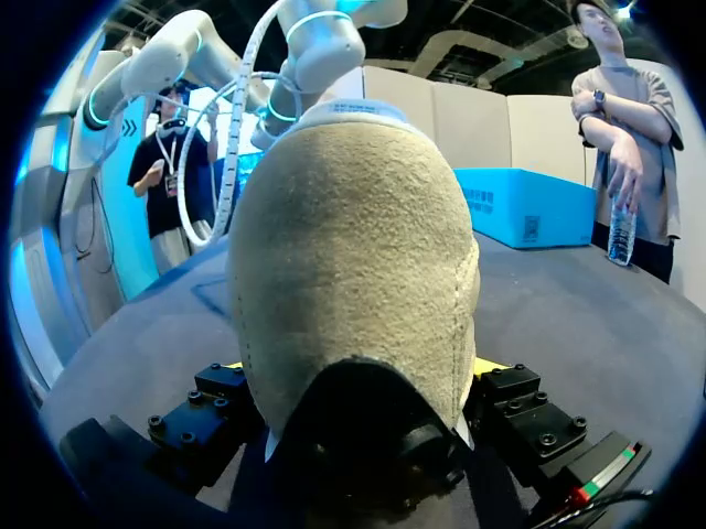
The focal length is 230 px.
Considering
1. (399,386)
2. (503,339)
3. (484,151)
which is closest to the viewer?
(399,386)

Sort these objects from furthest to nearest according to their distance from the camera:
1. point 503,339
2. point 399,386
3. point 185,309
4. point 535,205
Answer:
point 535,205, point 185,309, point 503,339, point 399,386

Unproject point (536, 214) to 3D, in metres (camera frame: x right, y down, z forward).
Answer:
(0.301, -0.102, 0.327)

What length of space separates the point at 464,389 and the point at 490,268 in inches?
10.07

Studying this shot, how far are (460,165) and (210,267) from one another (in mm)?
2139

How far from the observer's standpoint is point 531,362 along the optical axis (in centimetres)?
12.2

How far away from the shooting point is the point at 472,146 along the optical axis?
179.2 centimetres

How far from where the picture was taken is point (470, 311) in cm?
6.1

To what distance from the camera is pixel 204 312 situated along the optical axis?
0.651ft

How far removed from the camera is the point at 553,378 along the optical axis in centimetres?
10.3

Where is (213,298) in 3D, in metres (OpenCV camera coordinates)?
(-0.182, 0.032, 0.228)

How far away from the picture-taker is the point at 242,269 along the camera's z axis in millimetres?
58

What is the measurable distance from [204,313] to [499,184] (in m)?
0.49

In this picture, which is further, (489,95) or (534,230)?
(489,95)

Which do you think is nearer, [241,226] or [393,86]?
[241,226]

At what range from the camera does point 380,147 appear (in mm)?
53

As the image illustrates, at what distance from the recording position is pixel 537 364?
0.12 meters

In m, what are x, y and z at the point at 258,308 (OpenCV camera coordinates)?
(-0.028, 0.010, 0.055)

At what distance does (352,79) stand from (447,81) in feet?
6.09

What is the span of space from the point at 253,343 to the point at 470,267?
0.210 feet

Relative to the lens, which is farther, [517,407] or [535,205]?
[535,205]

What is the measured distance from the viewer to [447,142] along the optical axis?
178.9 centimetres

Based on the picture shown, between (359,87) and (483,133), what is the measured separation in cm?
123.1
